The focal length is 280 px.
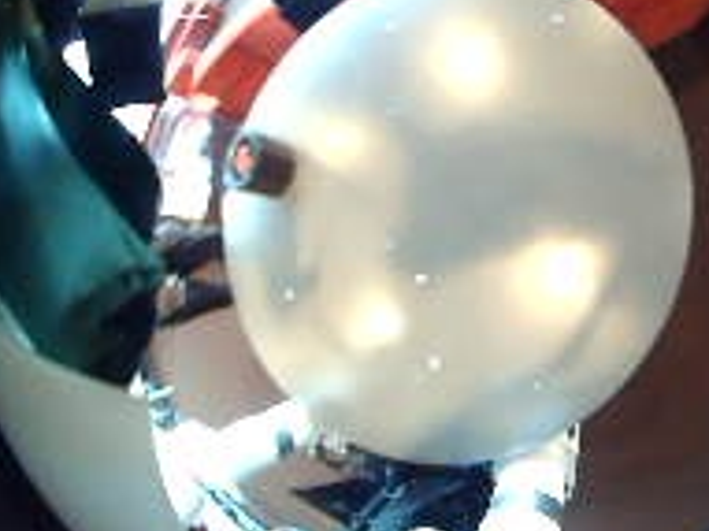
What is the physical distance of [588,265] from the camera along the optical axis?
0.240 m

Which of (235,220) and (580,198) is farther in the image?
(235,220)

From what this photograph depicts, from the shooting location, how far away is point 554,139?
0.245m

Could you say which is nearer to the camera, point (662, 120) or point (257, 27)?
point (662, 120)

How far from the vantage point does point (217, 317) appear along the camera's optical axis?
7.813ft

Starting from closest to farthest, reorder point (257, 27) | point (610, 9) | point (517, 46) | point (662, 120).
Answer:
point (662, 120) → point (517, 46) → point (610, 9) → point (257, 27)

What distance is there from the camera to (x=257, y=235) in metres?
0.620

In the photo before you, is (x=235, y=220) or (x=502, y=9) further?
(x=235, y=220)

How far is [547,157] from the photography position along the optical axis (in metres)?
0.255

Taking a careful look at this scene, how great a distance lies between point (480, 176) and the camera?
31.2cm

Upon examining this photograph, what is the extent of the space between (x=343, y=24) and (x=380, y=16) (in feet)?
0.342

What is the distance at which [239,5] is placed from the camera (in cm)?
285.3

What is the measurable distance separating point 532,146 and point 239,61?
1708 mm

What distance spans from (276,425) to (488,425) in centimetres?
38.8

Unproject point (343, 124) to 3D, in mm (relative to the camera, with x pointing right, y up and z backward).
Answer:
(-30, 243, -458)

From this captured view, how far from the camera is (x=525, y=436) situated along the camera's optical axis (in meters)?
0.304

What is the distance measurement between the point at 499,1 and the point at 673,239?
0.429 meters

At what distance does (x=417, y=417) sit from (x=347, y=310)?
0.645 feet

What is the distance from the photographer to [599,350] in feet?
0.785

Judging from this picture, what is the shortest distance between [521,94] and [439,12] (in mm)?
229

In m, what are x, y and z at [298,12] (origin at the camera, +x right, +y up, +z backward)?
(-0.230, 0.718, -0.636)

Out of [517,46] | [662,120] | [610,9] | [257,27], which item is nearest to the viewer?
[662,120]

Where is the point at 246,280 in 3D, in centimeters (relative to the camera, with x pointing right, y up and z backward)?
(-24.5, -4.0, -65.5)
